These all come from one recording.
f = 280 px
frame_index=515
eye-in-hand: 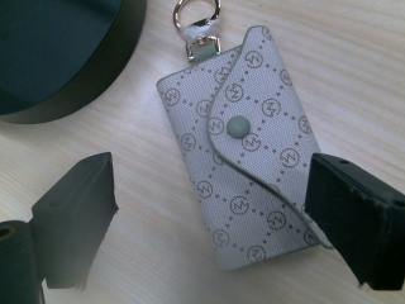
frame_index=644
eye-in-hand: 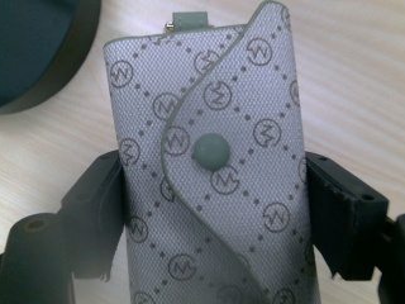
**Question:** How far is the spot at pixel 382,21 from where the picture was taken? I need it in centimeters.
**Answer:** Somewhere near 16.8 cm.

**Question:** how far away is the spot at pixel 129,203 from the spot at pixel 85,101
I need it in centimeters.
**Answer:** Roughly 11.6 cm in a straight line.

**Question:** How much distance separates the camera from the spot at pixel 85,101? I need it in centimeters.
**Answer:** Estimated at 17.2 cm.

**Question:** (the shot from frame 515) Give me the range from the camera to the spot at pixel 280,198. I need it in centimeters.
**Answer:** 12.7 cm.

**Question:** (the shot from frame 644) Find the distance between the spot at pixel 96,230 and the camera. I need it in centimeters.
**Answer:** Looks like 6.7 cm.

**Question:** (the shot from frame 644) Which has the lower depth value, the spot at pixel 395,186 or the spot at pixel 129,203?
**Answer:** Closer: the spot at pixel 129,203

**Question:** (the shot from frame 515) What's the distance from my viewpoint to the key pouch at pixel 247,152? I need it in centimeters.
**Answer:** Somewhere near 12.5 cm.

